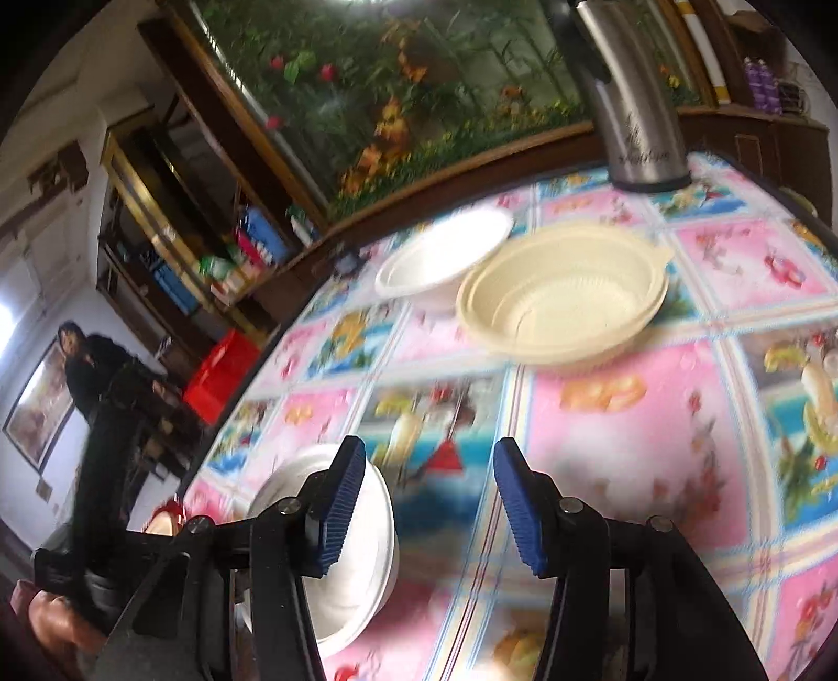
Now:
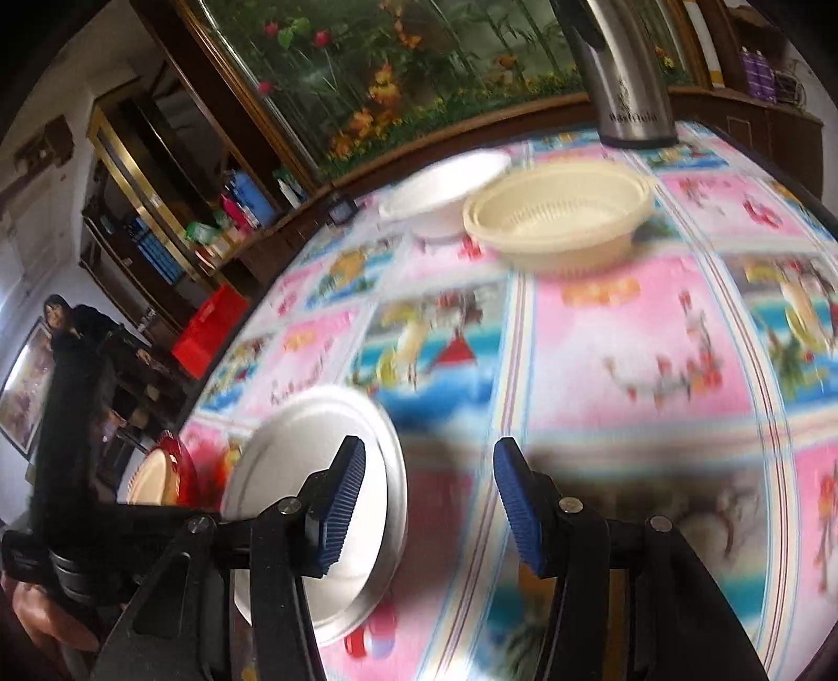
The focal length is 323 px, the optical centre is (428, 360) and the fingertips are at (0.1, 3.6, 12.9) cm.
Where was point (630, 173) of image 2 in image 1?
[640, 239]
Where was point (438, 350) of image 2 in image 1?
[428, 453]
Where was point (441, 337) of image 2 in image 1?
[432, 437]
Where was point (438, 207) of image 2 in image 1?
[431, 285]
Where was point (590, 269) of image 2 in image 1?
[593, 366]
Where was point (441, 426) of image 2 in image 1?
[426, 538]
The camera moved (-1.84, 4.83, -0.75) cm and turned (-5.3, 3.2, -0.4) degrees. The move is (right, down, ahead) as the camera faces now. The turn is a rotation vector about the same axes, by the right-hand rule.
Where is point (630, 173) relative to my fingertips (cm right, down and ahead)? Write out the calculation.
In image 1: (640, 239)
Lens distortion: too large to triangulate
Depth by eye ~ 17.8 cm
Right of the camera ~ 15.3 cm
Down from the camera ~ -14.2 cm
Offset = (right, down, depth) - fingertips = (15.3, -14.2, 17.8) - (0.1, 3.6, 12.9) = (15.2, -17.8, 4.9) cm
Is that point where the fingertips would close? no
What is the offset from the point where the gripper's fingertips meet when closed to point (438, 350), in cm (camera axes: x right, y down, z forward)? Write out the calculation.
In image 1: (428, 453)
Lens distortion: small
With the camera's turn undone = (428, 453) rotated by (5.3, -3.2, 0.4) degrees = (410, 421)
Disparity in y = 421 - 350 = 71 px
Pixels from centre = 421 - 360 = 61 px
Depth = (focal length * move down - pixels from centre * move ahead) / disparity = (323 * 4.83 - 61 * (-0.75)) / 71 = (1560.09 - (-45.75)) / 71 = 1605.84 / 71 = 22.6 cm
Right of the camera = (x - centre x) * depth / focal length = (438 - 428) * 22.6 / 323 = 0.7 cm
Down from the camera = (y - centre y) * depth / focal length = (350 - 360) * 22.6 / 323 = -0.7 cm
Offset = (right, down, depth) - fingertips = (0.7, -0.7, 22.6) - (0.1, 3.6, 12.9) = (0.6, -4.3, 9.7) cm
Is that point where the fingertips would close? no
